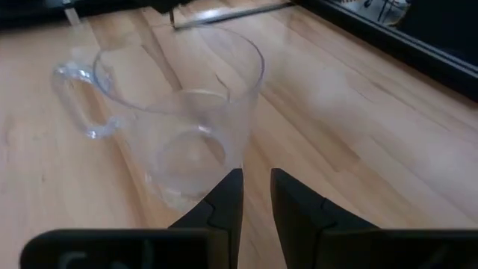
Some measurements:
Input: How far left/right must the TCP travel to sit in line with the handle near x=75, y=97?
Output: For the fingers to line up with the handle near x=75, y=97, the hand should shift 5.9 inches left.
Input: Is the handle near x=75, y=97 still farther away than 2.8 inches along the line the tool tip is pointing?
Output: yes
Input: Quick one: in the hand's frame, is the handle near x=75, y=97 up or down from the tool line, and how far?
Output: For the arm to point straight at the handle near x=75, y=97, its up/down shift in the gripper's own frame is 0.5 inches up.
